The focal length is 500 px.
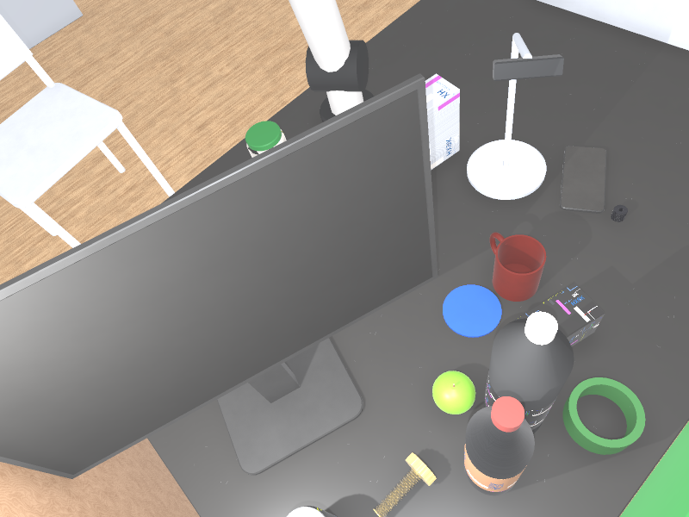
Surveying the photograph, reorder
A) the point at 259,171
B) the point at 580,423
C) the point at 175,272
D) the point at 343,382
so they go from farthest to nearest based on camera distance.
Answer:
the point at 343,382, the point at 580,423, the point at 175,272, the point at 259,171

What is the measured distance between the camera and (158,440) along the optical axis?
33.24 inches

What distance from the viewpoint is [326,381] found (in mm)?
833

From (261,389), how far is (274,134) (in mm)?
527

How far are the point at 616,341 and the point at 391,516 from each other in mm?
439

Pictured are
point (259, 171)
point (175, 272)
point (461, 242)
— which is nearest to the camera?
point (259, 171)

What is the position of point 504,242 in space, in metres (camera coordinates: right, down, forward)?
(0.263, -0.026, 0.821)

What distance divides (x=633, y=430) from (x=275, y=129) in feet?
2.692

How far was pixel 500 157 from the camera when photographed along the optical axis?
1002 mm

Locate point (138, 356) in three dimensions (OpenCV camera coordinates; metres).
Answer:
(-0.229, 0.108, 0.554)

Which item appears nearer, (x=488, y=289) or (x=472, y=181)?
(x=488, y=289)

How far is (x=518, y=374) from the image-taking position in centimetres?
54.6

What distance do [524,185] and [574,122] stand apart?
0.693ft

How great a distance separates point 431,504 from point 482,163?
0.634 m

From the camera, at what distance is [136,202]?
206.9 cm

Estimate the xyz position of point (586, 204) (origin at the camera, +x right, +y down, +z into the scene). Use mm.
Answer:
(446, -99, 919)

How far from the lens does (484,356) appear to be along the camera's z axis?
0.815m

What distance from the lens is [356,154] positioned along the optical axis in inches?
18.82

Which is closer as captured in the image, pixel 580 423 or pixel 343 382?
pixel 580 423

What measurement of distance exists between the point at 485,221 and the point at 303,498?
57.8cm

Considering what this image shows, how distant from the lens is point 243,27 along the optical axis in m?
2.607

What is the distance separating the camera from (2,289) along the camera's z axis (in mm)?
407
